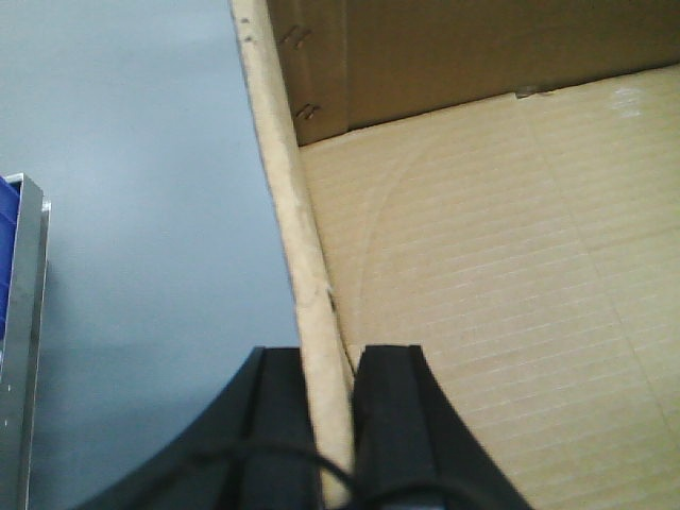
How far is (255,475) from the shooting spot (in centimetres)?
7.4

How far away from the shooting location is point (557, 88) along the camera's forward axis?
344mm

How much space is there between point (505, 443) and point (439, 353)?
5.1 cm

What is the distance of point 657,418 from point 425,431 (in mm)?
241

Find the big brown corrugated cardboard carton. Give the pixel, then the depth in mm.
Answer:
[510, 267], 294 mm

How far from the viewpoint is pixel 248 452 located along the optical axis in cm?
7.6

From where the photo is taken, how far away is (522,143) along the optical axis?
0.325 meters

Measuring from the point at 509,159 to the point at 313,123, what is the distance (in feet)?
0.396

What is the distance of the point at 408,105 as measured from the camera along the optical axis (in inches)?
12.83

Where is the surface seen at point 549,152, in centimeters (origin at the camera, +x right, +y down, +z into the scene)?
(13.6, -4.8, 32.3)

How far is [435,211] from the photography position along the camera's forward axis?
12.09 inches

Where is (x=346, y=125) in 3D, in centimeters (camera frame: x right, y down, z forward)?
(1.2, -6.6, 32.6)

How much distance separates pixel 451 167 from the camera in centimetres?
31.9

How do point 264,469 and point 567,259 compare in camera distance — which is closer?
point 264,469

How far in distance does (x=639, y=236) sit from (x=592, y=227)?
26 mm

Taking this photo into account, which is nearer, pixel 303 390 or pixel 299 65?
pixel 303 390

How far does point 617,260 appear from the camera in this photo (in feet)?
0.969

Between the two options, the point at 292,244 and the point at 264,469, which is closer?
the point at 264,469
